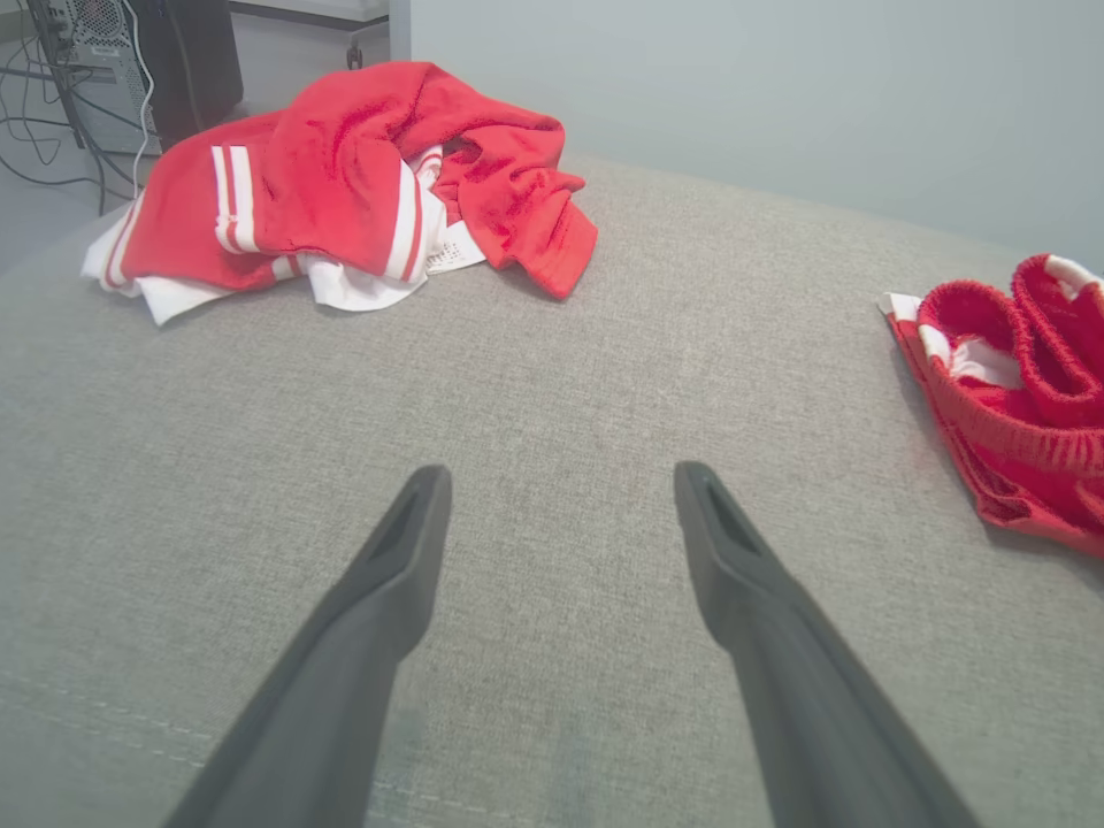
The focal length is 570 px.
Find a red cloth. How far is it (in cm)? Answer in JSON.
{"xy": [289, 182], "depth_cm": 25.3}
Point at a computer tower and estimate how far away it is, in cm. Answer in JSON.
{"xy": [84, 32], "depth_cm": 103.4}
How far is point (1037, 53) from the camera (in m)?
0.588
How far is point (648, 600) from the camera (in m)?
0.176
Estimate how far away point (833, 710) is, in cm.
5.9
